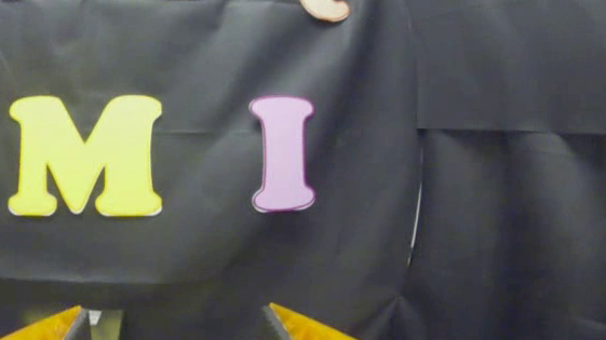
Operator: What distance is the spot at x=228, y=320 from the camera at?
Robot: about 31.1 in
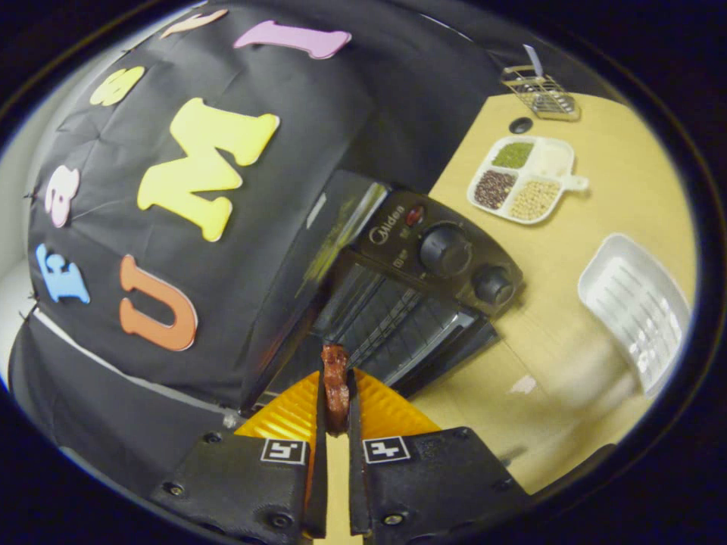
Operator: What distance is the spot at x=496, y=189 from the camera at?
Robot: about 11.8 in
